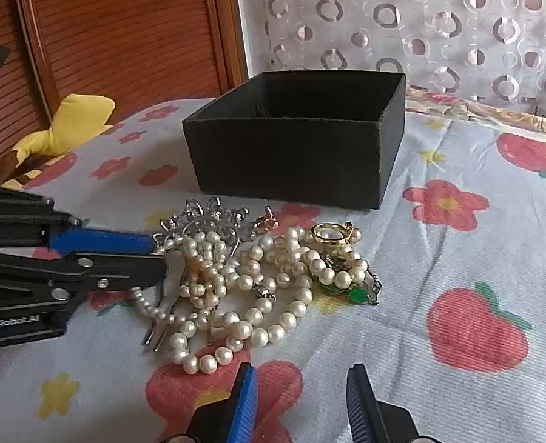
Query: Estimate depth: the surface at (320, 34). Report lengths in feet.
Result: 6.5 feet
Query: What's the range from the camera to the surface at (454, 59) (feet)?
Result: 5.5 feet
Query: Range to the surface at (428, 4) (feet)?
Result: 5.2 feet
